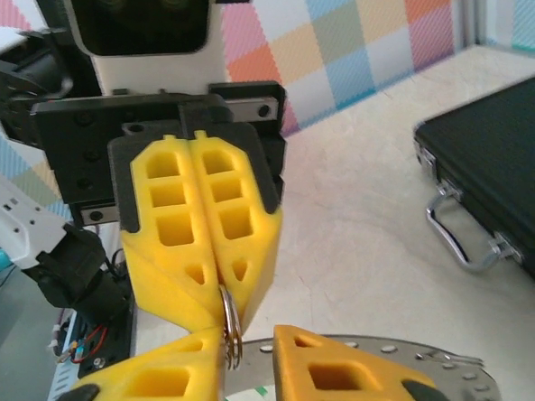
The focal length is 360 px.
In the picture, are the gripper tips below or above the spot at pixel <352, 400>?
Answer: The gripper tips appear above the spot at pixel <352, 400> in the picture.
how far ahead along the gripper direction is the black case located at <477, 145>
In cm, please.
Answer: 30.0 centimeters.
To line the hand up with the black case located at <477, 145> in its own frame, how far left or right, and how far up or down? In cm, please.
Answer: Move 24.8 centimeters to the right and 2.9 centimeters down.
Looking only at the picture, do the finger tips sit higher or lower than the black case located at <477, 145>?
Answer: The finger tips are lower in the picture.
